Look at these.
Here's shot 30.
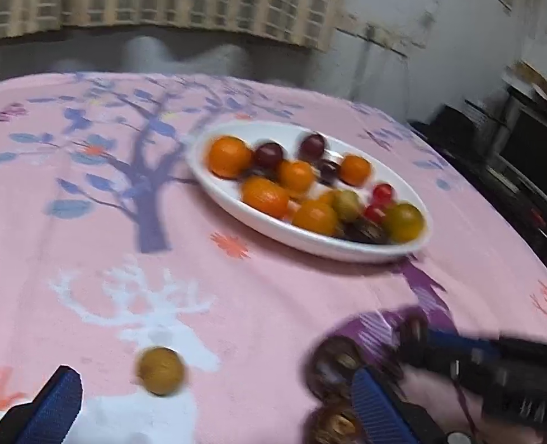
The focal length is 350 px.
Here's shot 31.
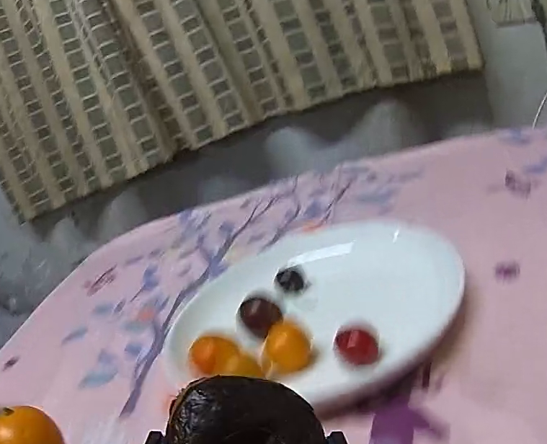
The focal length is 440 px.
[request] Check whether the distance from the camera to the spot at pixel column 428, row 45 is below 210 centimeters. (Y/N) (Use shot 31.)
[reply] Y
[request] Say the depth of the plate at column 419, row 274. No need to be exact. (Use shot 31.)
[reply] 36 centimeters
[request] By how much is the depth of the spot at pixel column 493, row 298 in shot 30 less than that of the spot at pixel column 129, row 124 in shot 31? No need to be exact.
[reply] 69 centimeters
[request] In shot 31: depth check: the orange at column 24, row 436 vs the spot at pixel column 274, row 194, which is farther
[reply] The spot at pixel column 274, row 194
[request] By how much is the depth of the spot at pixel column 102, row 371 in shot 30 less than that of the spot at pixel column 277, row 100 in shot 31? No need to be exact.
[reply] 95 centimeters
